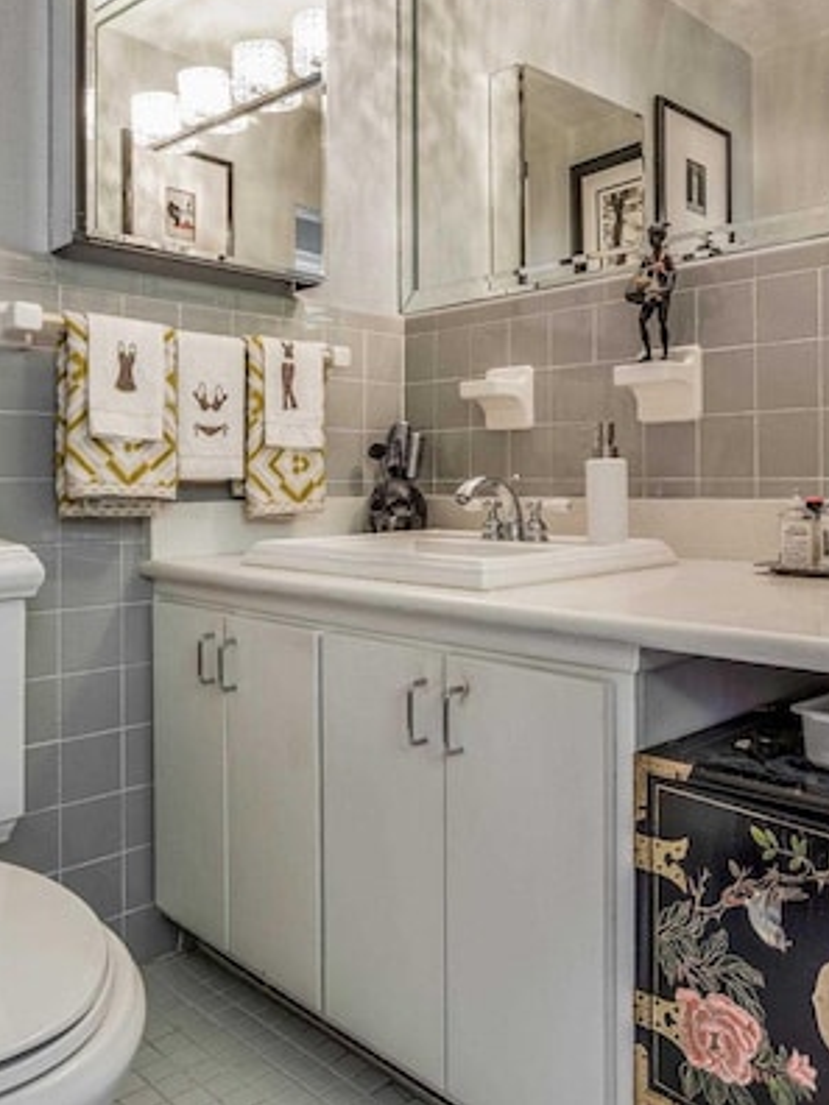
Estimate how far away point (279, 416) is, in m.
1.956
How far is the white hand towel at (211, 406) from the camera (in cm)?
185.1
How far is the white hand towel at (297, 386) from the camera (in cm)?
196.1
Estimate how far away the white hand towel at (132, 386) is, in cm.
170.2
